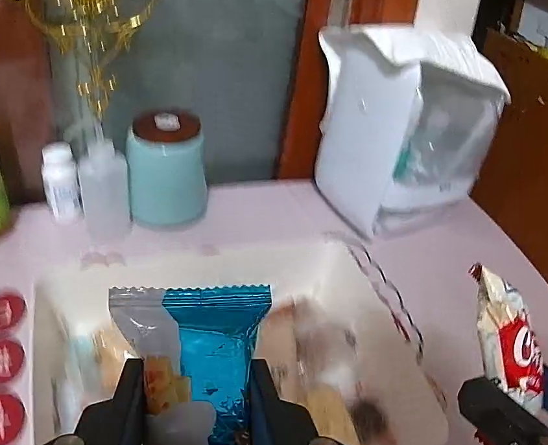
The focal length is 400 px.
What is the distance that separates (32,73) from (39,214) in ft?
0.664

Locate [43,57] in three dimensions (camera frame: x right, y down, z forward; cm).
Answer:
(-28.1, -22.6, 42.3)

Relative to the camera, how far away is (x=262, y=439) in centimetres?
8.4

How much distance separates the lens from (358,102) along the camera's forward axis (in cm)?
50.1

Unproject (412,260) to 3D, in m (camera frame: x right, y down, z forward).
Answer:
(0.208, 0.050, 0.571)

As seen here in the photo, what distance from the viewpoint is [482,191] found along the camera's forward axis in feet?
6.753

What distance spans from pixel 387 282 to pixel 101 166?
1.286 feet

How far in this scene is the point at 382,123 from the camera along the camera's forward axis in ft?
1.562

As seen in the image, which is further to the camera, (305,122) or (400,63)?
(305,122)

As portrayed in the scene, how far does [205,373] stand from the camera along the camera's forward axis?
102mm

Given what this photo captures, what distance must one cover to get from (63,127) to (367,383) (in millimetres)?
505

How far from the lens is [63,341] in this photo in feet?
1.131

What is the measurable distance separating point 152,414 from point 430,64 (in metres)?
0.469

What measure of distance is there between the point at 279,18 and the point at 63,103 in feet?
1.075

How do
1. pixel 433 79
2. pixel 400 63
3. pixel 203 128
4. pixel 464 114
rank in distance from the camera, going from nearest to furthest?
pixel 400 63 < pixel 433 79 < pixel 464 114 < pixel 203 128

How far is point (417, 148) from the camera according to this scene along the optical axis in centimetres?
52.9

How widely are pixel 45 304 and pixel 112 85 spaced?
320 mm

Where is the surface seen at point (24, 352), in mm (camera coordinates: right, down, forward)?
(-248, 129, 330)

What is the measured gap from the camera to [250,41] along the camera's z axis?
21.10 inches

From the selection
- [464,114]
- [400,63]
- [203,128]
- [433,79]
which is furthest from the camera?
[203,128]

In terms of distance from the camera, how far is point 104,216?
0.466 m

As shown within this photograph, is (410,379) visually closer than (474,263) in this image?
Yes
